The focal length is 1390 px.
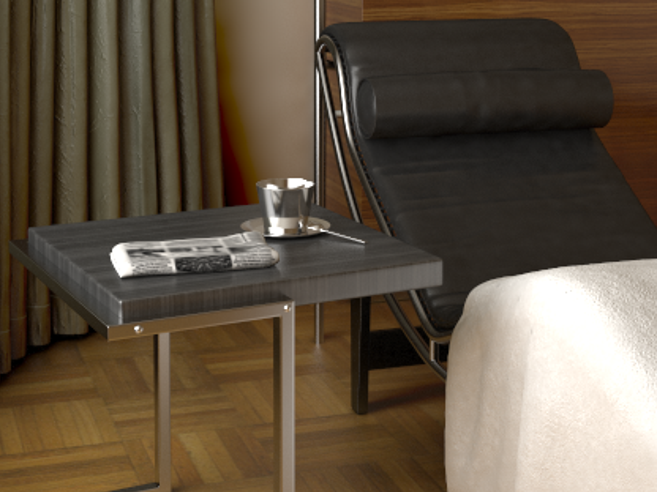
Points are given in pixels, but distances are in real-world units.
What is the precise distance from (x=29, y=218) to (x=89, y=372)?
0.39m

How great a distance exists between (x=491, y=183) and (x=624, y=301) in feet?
3.07

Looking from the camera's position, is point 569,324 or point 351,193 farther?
point 351,193

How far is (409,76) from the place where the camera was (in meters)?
2.92

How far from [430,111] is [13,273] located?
1056 mm

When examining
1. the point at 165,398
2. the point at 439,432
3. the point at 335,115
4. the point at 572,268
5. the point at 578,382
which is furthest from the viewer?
the point at 335,115

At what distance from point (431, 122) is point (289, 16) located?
3.97ft

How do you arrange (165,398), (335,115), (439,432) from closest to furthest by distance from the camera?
(165,398), (439,432), (335,115)

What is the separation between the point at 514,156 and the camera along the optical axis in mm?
2998

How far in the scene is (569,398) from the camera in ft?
6.63

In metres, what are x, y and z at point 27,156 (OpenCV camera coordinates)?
(-0.69, -0.21, 3.21)

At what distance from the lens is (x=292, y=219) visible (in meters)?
2.31

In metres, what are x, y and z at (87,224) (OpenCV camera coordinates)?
(-0.41, -0.04, 2.40)

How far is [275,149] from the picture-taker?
4077 mm

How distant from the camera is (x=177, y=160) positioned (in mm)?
3605

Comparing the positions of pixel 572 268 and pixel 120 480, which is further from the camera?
pixel 120 480

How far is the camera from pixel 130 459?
278 cm

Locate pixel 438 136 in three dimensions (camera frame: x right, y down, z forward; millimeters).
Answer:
(237, -236, 3004)

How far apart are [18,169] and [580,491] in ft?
5.47

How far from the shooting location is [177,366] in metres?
3.31

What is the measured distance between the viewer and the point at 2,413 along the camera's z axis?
9.90ft

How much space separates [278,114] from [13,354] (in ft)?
3.75

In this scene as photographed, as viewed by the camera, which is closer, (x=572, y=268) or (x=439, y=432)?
(x=572, y=268)
